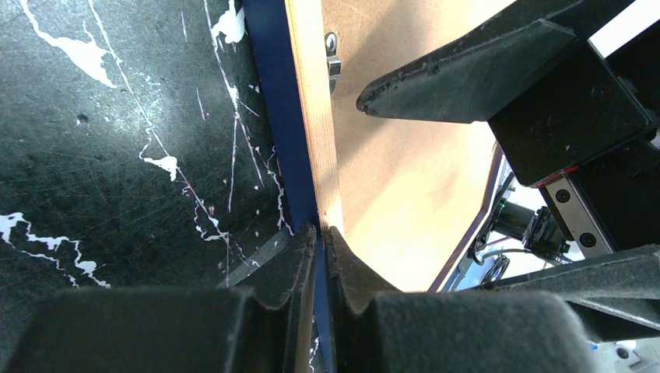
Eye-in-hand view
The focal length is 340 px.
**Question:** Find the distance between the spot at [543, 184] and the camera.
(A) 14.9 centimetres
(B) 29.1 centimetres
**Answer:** A

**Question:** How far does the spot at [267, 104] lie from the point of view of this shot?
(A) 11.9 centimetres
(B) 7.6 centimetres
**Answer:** A

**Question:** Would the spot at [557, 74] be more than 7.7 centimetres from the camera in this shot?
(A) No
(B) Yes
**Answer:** B

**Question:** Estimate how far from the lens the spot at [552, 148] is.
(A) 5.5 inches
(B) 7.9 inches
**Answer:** A

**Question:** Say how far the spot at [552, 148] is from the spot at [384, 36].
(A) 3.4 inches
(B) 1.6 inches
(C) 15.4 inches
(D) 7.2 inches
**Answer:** A

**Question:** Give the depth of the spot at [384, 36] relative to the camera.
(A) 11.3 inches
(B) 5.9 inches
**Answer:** B

